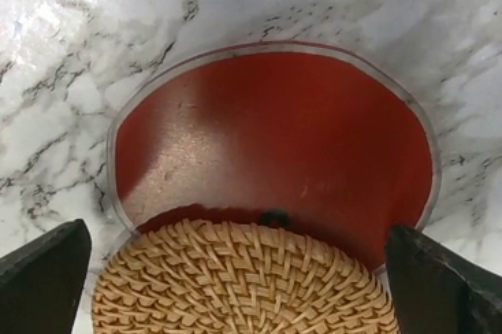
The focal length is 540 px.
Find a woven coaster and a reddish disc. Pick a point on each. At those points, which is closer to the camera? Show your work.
Woven coaster: pixel (256, 325), depth: about 16.8 cm
Reddish disc: pixel (274, 133), depth: about 13.9 cm
Compare the depths: 13.9 < 16.8
Answer: reddish disc
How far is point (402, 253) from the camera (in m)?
0.13
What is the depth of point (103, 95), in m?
0.14
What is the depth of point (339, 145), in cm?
13.9
